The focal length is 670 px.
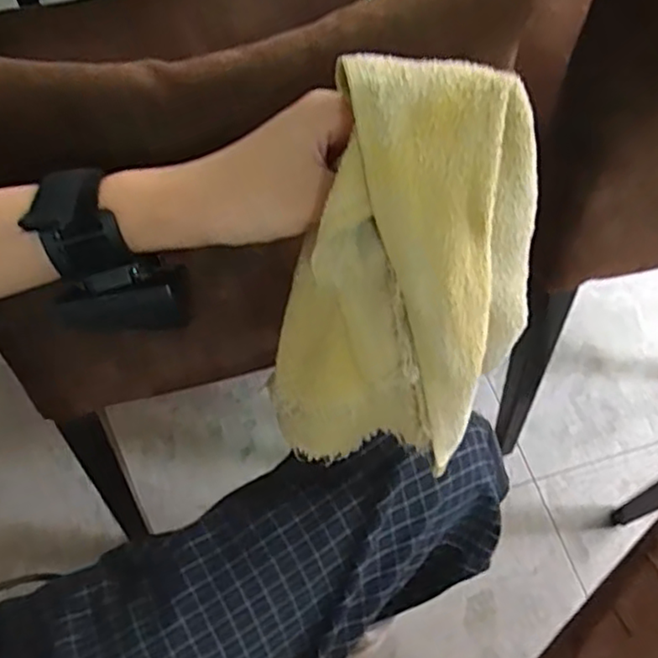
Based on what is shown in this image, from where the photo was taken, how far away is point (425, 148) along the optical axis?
0.263 metres

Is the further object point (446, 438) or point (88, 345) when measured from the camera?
point (88, 345)

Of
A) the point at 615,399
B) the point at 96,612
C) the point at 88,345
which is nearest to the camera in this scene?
the point at 96,612

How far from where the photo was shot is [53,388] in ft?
1.949

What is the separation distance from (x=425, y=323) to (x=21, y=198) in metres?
0.197

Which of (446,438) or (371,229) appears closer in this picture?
(371,229)

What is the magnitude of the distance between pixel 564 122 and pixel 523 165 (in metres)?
0.332

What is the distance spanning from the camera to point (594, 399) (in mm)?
1047

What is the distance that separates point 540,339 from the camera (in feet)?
2.568

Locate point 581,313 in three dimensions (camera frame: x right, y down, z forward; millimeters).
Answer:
(427, -26, 1132)

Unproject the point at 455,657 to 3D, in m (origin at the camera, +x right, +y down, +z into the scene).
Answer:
(0.164, 0.428, 0.871)

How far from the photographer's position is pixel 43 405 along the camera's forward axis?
60.8 cm

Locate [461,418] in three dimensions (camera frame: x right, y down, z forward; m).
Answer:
(0.075, 0.050, 0.377)

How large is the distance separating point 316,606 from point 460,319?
0.711ft

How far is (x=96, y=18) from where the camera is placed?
2.581 feet

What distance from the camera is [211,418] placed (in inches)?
39.62

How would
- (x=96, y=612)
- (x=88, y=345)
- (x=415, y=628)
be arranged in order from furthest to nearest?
(x=415, y=628), (x=88, y=345), (x=96, y=612)

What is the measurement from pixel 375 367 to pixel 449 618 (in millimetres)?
668

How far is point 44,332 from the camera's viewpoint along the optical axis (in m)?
0.534

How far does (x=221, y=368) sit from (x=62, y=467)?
1.446ft

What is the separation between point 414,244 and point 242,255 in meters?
0.261

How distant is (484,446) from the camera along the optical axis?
1.630ft

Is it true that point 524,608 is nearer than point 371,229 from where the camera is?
No
